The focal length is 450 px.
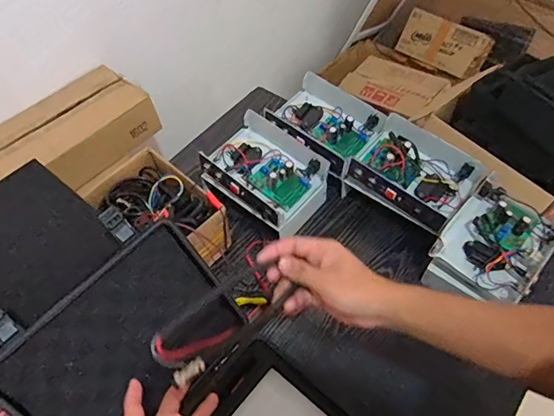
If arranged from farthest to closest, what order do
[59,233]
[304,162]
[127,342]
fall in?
[304,162]
[59,233]
[127,342]

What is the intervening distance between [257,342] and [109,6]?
5.274ft

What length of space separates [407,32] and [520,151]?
1026 mm

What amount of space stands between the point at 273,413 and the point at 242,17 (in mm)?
1671

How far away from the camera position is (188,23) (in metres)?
1.894

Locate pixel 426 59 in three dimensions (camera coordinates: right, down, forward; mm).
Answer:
(616, -612, 1862)

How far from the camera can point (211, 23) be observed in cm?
190.5

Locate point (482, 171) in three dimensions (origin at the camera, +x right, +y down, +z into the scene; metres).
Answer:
(0.367, -0.064, 0.805)

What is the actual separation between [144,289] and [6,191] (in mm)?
284

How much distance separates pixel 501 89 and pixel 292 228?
20.31 inches

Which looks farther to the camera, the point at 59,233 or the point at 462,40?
the point at 462,40

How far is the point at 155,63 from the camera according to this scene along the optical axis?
1.956m

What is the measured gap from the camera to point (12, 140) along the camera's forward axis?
1.010 m

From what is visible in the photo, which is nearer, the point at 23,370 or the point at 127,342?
the point at 23,370

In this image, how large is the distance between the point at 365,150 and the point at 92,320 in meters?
0.575

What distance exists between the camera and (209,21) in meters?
1.892

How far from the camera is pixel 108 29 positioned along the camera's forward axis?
179.3cm

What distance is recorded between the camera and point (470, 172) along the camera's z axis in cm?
82.3

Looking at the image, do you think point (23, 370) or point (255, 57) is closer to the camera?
point (23, 370)

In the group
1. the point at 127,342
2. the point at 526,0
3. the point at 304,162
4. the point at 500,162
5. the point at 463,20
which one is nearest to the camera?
the point at 127,342

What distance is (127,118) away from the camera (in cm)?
110.2

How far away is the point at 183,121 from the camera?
2136 mm

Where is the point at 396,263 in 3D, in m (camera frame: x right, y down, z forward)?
(0.222, 0.103, 0.837)
